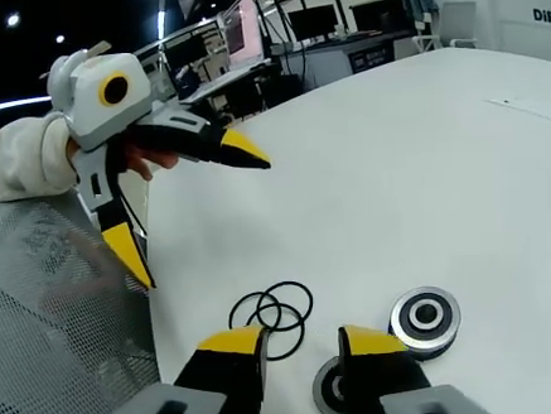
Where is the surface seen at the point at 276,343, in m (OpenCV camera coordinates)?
(0.000, 0.094, 0.166)

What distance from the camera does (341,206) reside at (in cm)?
25.9

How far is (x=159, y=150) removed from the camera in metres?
0.24

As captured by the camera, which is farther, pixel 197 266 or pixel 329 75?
pixel 329 75

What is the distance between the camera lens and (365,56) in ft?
6.14

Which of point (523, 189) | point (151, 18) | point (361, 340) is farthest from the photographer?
point (151, 18)

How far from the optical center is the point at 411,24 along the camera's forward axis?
180.4 cm

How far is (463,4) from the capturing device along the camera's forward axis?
4.146 ft

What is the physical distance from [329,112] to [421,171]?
287 millimetres

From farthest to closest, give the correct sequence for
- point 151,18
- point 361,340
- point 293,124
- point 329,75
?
point 151,18, point 329,75, point 293,124, point 361,340

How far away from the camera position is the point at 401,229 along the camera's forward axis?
8.09 inches

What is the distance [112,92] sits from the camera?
17.1 cm

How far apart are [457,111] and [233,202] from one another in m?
0.37

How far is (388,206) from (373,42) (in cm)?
218.9

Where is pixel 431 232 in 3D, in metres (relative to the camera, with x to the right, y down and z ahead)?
(0.126, 0.022, 0.189)

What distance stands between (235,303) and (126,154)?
0.18 meters

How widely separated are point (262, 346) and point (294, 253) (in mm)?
135

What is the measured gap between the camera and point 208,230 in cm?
31.1

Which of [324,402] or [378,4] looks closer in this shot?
[324,402]

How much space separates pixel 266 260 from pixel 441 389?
19.4 cm

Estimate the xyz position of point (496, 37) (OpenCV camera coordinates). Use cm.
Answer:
(170.2, -133.8, 121.7)

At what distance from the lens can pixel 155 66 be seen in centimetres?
448.3

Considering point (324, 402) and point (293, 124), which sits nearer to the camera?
point (324, 402)
